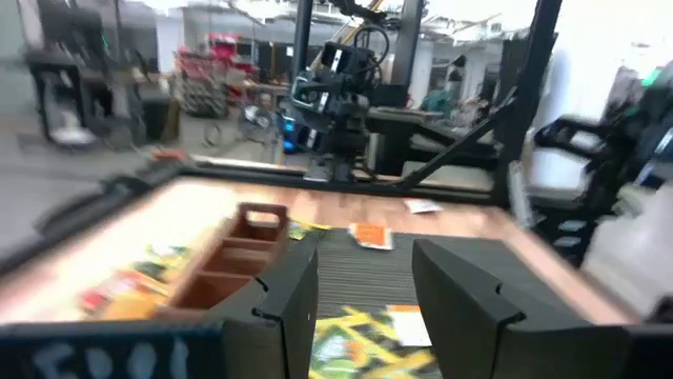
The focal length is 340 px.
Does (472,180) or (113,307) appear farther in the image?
(472,180)

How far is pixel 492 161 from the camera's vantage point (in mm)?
727

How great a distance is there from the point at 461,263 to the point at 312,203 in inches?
17.59

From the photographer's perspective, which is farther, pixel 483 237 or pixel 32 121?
pixel 32 121

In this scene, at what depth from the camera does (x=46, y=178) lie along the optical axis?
7.328 ft

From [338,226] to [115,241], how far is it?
264 mm

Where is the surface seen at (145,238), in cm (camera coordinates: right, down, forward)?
(-22.4, 5.3, 39.0)

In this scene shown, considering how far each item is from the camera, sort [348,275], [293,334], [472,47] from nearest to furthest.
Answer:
[293,334], [348,275], [472,47]

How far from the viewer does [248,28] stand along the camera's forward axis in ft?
11.668

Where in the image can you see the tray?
[226, 267]

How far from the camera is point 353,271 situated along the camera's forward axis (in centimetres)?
36.9

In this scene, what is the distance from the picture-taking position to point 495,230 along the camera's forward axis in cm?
51.0

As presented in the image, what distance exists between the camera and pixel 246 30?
3.561 metres

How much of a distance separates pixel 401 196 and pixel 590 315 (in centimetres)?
32.0

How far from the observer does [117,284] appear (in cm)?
31.7

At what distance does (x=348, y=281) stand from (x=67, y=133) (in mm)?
3710

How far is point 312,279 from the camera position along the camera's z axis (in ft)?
0.292

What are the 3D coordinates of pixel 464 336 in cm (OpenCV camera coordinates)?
(2.7, 3.1, 7.4)
